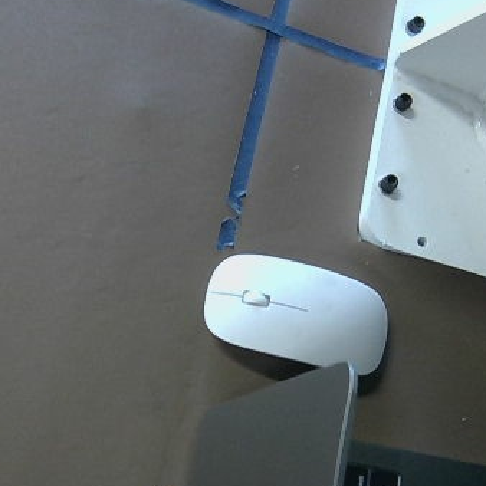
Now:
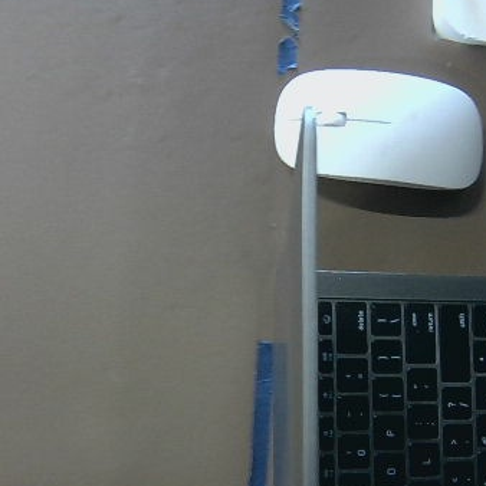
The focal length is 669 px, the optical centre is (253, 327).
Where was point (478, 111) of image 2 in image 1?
[385, 308]
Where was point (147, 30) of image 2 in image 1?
[104, 192]
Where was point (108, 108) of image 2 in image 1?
[55, 255]
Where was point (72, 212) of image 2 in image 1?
[2, 344]
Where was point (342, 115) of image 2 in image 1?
[267, 297]
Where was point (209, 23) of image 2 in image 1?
[161, 195]
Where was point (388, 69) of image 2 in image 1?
[314, 260]
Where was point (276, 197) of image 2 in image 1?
[196, 358]
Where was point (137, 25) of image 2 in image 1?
[96, 186]
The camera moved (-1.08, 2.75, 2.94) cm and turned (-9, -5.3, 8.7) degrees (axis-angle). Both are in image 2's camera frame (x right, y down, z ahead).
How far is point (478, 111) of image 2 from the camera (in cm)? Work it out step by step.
Same point in image 1: (385, 308)
Lens distortion: small
Corrected for the turn = (385, 308) rotated by (9, 5.3, -8.7) degrees = (441, 174)
Disparity in y = 174 - 111 = 63 px
Pixels from centre = 174 - 327 = -153 px
Depth = (focal length * move down - pixels from centre * move ahead) / disparity = (669 * 2.75 - (-153) * 2.94) / 63 = (1839.75 - (-449.82)) / 63 = 2289.57 / 63 = 36.3 cm
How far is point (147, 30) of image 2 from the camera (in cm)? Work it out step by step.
Same point in image 1: (104, 192)
Lens distortion: small
Corrected for the turn = (104, 192) rotated by (9, 5.3, -8.7) degrees = (136, 102)
Disparity in y = 102 - 30 = 72 px
Pixels from centre = 102 - 327 = -225 px
Depth = (focal length * move down - pixels from centre * move ahead) / disparity = (669 * 2.75 - (-225) * 2.94) / 72 = (1839.75 - (-661.5)) / 72 = 2501.25 / 72 = 34.7 cm
